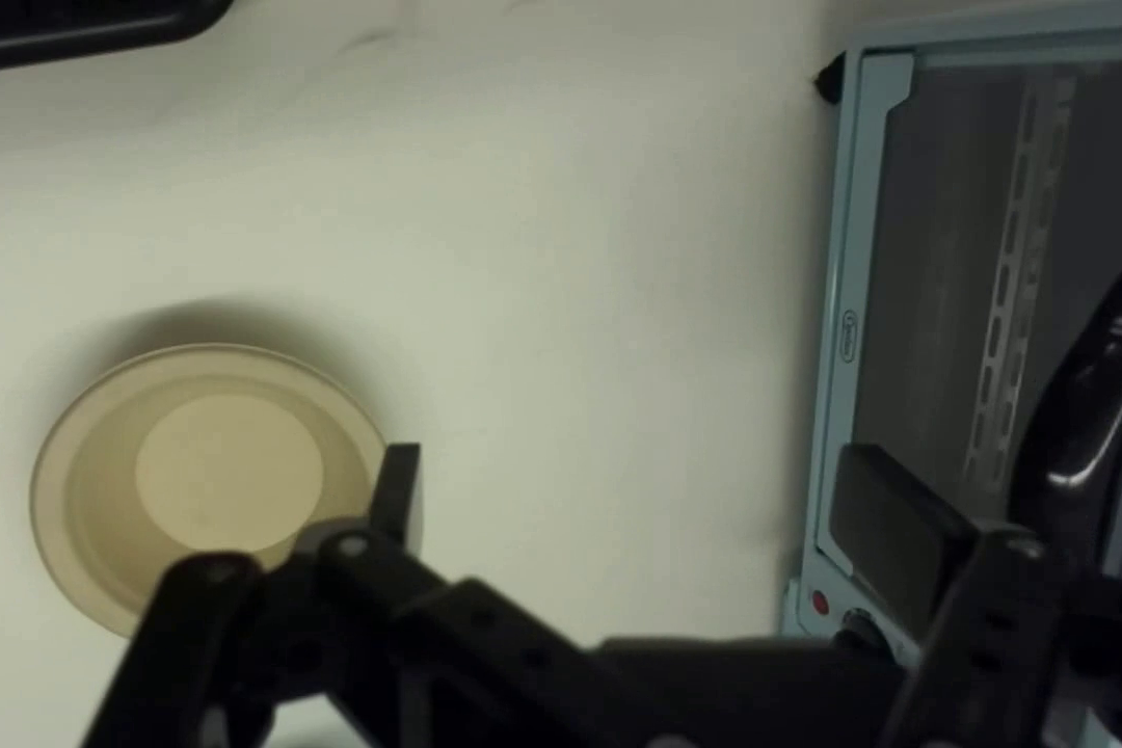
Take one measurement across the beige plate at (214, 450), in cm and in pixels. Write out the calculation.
Actual size ≈ 15.2 cm
Edge pixels: (37, 541), (346, 395)
Apparent size = sqrt((346 - 37)^2 + (541 - 395)^2) = 342 px
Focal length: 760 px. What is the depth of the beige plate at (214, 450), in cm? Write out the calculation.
Distance = focal length * actual size / apparent size = 760 * 15.2 / 342 = 33.8 cm
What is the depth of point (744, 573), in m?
0.47
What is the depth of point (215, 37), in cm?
31.0
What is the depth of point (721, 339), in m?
0.41
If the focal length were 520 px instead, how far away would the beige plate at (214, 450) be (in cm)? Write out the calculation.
Distance = focal length * actual size / apparent size = 520 * 15.2 / 342 = 23.1 cm
